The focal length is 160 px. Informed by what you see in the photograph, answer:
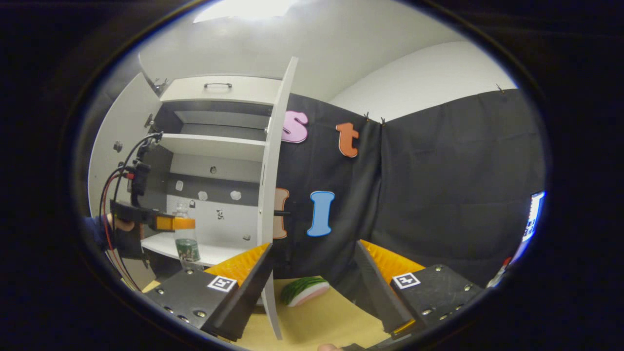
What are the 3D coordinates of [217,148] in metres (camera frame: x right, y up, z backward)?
(-0.328, 0.120, -0.458)

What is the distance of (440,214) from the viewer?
1.976 ft

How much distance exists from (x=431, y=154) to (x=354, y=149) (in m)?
0.501

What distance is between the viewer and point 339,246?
2.994 ft

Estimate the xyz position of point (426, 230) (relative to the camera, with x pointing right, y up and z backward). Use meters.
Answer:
(0.623, -0.320, -0.644)

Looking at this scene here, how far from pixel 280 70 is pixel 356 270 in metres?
2.393

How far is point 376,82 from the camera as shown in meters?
1.315

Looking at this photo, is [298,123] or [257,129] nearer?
[257,129]

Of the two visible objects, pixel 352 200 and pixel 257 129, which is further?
pixel 352 200

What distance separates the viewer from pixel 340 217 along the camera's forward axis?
92.9 centimetres

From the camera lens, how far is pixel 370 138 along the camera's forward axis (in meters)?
1.030

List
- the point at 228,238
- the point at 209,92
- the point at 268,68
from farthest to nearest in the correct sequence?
1. the point at 268,68
2. the point at 228,238
3. the point at 209,92

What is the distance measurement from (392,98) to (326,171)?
1056 mm

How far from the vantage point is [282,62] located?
1278 mm

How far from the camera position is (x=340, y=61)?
1.277 meters

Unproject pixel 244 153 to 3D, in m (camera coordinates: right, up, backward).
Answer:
(-0.242, 0.105, -0.514)

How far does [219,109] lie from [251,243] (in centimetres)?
66.6

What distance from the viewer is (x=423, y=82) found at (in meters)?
0.821

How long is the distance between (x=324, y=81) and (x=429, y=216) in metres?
2.038

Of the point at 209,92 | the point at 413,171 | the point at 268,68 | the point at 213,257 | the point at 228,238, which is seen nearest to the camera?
the point at 209,92

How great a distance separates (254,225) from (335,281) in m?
0.782

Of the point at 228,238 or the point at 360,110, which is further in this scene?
the point at 360,110

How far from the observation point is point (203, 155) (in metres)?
0.563
